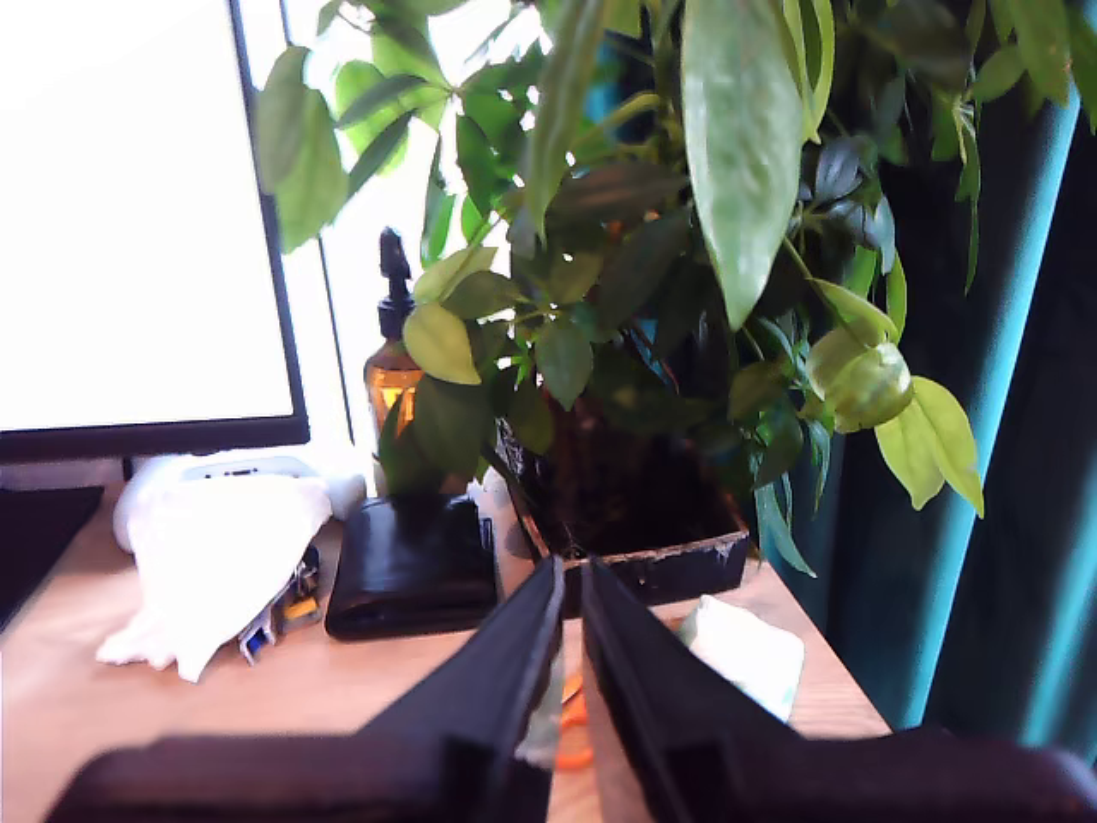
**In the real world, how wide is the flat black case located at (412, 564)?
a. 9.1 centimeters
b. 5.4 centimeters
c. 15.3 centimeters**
a

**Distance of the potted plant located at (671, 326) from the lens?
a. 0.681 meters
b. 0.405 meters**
b

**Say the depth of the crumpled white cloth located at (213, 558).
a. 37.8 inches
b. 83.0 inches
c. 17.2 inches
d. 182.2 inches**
c

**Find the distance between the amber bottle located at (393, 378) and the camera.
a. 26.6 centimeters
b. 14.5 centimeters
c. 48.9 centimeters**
c

